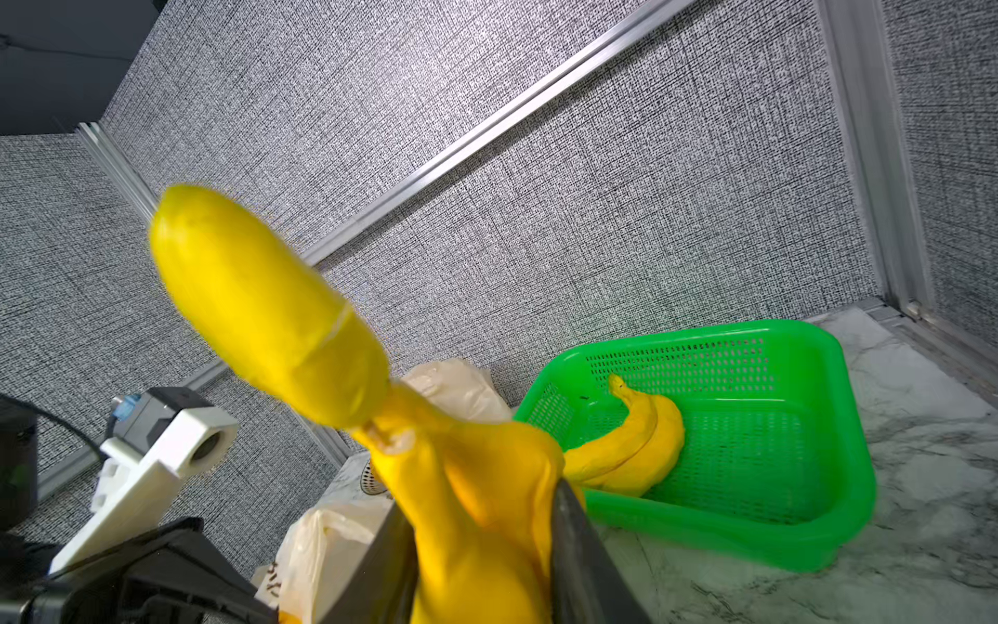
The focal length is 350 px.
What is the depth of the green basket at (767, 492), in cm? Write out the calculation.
Real size: about 24.7 cm
Edge pixels: (680, 331), (707, 548)
Size in pixels = sqrt((707 - 680)^2 + (548 - 331)^2) = 219 px
Depth = focal length * real size / size in pixels = 350 * 24.7 / 219 = 39.5 cm
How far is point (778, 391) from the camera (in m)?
0.43
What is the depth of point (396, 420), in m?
0.07
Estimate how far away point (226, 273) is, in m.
0.06
